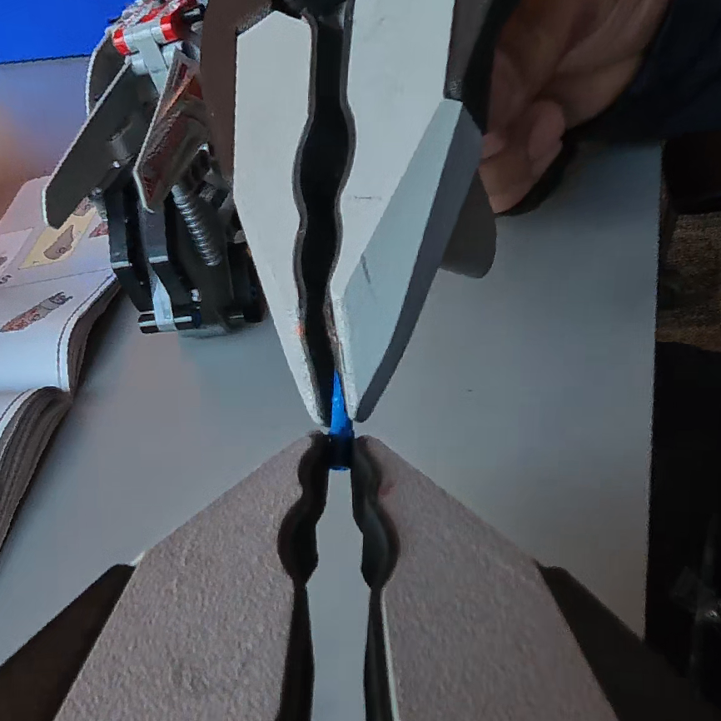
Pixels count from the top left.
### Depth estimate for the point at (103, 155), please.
26.2 centimetres

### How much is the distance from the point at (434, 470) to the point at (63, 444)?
15.6 centimetres

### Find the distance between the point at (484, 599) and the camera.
8.5 centimetres

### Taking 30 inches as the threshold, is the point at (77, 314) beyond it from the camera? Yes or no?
no

